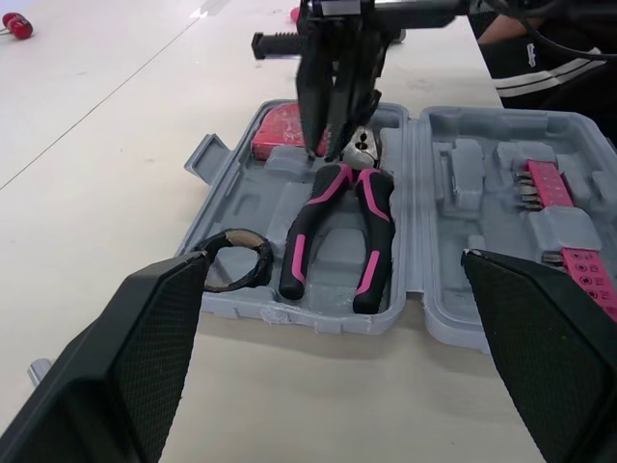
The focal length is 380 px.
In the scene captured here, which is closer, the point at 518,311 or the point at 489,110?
the point at 518,311

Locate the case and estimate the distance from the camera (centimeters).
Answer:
(241, 198), 24.7 centimeters

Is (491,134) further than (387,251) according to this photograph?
Yes

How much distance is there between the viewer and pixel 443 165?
0.251m

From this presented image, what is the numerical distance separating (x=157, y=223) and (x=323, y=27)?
0.529ft

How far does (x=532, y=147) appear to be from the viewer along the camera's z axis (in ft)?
0.803

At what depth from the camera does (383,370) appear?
0.563 ft

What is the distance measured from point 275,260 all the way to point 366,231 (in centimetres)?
5.4

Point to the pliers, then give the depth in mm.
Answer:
(310, 223), 209 mm

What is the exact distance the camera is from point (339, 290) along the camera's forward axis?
0.639ft

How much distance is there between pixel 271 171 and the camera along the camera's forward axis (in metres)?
0.258

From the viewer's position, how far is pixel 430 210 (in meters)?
0.213

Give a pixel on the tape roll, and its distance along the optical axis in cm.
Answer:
(269, 262), 20.2 cm

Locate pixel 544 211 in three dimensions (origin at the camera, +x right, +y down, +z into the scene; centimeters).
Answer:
(13.1, -1.1, 20.5)

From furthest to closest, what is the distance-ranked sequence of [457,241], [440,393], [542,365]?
[457,241], [440,393], [542,365]

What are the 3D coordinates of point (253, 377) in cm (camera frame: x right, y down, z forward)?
(-2.4, 6.5, 17.0)

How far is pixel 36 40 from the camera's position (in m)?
0.531

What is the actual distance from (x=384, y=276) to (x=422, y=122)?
142mm

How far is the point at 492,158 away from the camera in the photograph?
257 millimetres

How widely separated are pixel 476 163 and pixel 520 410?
0.192 m
